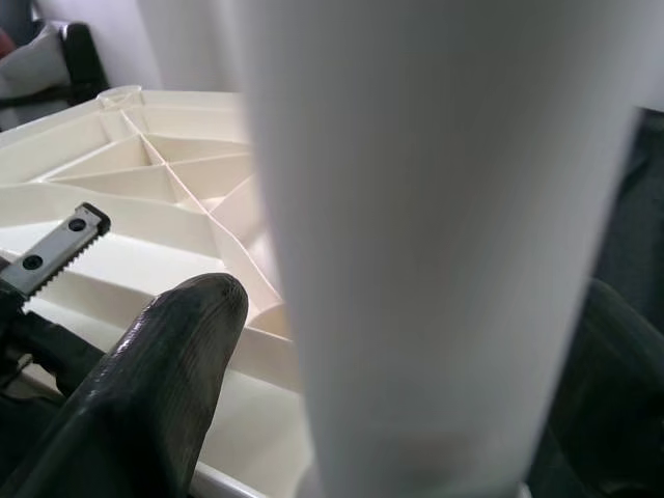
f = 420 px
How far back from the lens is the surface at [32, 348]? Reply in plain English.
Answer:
Depth: 5.9 inches.
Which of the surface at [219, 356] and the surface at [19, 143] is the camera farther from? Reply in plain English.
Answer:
The surface at [19, 143] is further.
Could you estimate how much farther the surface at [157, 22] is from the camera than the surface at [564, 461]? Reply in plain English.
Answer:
Roughly 28.6 inches.
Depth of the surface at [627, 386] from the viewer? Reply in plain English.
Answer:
Its depth is about 2.5 inches.
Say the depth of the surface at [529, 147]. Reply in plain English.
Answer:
Its depth is about 2.5 inches.
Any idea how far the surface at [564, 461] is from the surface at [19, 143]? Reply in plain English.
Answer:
About 19.0 inches, straight-line.
